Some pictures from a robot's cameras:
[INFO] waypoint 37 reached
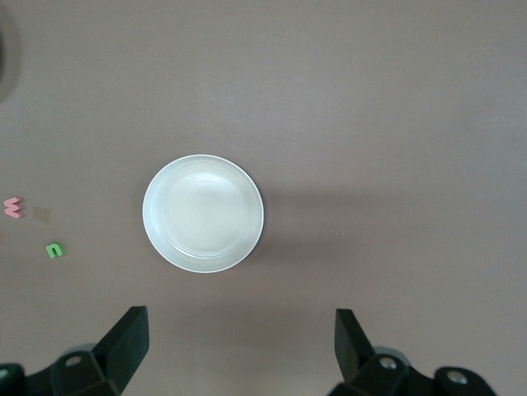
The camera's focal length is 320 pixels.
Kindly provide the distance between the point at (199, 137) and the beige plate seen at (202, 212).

126 mm

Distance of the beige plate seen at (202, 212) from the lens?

544 mm

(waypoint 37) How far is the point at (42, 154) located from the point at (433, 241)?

687 mm

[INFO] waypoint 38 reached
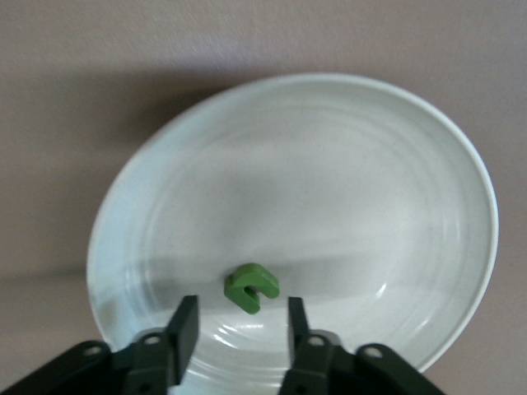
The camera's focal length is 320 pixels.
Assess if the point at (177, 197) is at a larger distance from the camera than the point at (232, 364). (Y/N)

N

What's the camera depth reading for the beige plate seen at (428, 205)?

167 mm

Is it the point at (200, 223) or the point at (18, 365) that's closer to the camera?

the point at (200, 223)

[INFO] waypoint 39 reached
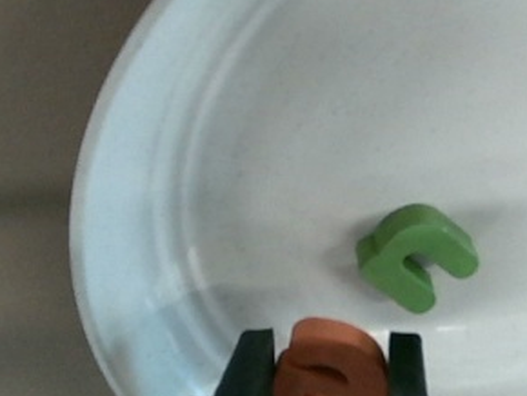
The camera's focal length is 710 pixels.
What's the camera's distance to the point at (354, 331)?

152 mm

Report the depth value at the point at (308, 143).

160 mm

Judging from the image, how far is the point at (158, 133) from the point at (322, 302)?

66 mm

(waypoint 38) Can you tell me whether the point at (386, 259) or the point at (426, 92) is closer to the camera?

the point at (426, 92)

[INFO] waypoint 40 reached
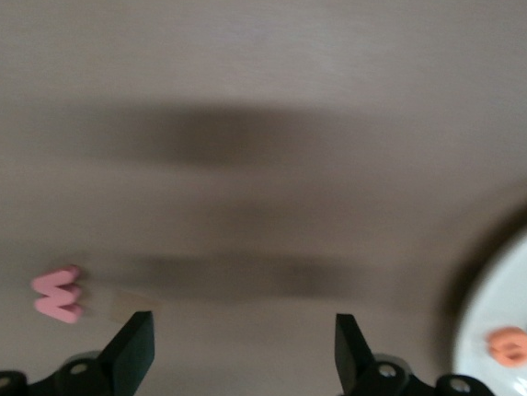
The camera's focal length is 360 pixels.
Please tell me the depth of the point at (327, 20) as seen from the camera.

179 mm

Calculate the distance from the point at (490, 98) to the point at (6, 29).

256 mm

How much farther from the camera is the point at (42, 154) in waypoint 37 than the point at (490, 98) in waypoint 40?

348 mm

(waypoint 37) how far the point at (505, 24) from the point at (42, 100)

752 mm

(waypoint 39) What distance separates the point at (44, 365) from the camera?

201 mm

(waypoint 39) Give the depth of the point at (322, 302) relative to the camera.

185 mm

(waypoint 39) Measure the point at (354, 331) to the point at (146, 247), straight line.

49 mm

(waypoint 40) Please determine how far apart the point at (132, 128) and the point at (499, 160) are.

206 mm

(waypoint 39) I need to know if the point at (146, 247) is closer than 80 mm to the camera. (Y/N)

N

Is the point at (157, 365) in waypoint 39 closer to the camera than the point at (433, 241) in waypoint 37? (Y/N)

Y

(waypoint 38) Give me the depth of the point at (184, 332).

133 mm

